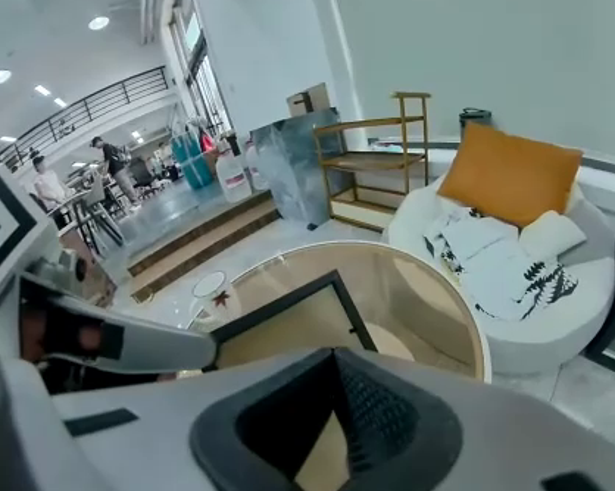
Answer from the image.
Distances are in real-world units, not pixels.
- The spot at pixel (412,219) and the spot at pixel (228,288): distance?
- Roughly 74.9 cm in a straight line.
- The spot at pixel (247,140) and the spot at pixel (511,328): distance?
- Roughly 257.3 cm in a straight line.
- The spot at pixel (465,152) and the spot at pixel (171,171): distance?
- Roughly 668.7 cm in a straight line.
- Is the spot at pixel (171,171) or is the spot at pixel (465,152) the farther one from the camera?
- The farther one is the spot at pixel (171,171).
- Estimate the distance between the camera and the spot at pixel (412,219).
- 85.3 cm from the camera.
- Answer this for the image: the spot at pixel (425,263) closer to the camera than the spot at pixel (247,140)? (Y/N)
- Y
